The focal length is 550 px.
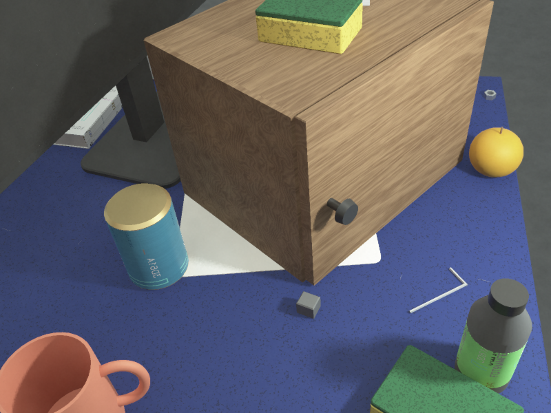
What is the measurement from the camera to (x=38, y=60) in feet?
1.98

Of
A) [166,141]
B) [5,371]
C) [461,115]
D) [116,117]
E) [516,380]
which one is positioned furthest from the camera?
[116,117]

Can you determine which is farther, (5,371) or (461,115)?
(461,115)

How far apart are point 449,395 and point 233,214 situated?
1.061ft

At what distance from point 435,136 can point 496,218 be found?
0.13m

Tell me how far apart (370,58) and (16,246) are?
20.20 inches

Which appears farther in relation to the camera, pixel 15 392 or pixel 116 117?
pixel 116 117

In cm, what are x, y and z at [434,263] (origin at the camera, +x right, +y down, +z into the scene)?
(18.8, 6.7, 64.7)

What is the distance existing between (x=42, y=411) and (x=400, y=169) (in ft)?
1.52

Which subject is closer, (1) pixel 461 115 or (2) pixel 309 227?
(2) pixel 309 227

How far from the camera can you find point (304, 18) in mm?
543

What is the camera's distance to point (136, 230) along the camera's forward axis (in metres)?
0.58

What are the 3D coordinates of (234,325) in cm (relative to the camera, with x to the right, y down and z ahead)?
(-4.5, 13.2, 60.7)

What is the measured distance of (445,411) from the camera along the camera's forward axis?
48.9cm

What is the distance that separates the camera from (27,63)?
0.59 meters

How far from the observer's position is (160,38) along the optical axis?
0.61 metres

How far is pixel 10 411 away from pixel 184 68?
0.36 m

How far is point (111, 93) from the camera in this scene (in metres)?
0.94

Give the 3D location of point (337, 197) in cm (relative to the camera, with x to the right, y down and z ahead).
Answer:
(6.6, -0.9, 57.5)

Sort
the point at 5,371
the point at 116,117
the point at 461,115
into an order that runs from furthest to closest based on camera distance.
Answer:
1. the point at 116,117
2. the point at 461,115
3. the point at 5,371

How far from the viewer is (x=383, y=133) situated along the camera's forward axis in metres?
0.58

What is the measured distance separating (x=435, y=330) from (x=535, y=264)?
991 mm

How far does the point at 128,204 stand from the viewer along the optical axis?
1.968 ft
